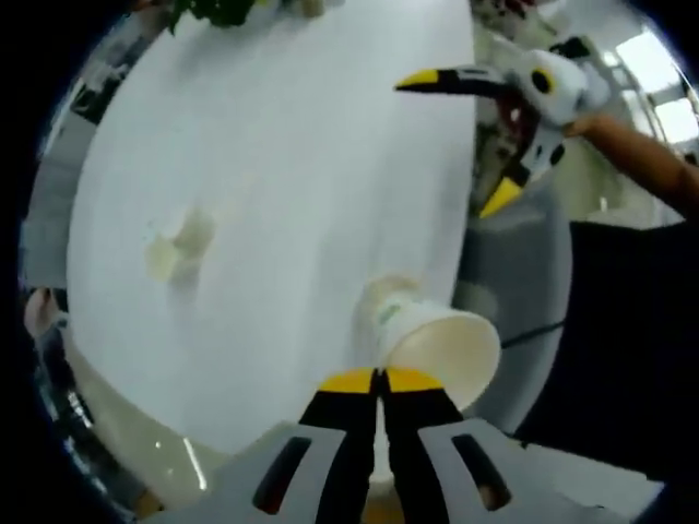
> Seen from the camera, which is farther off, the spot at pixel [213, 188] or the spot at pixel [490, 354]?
The spot at pixel [213, 188].
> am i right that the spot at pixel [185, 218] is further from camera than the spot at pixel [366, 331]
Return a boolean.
False
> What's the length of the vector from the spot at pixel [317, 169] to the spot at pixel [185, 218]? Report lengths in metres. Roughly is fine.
0.22 metres.
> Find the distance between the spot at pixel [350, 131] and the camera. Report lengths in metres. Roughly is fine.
0.34 metres.
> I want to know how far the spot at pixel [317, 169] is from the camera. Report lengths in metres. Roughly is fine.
0.33 metres.
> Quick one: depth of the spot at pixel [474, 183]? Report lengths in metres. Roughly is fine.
0.38 metres.
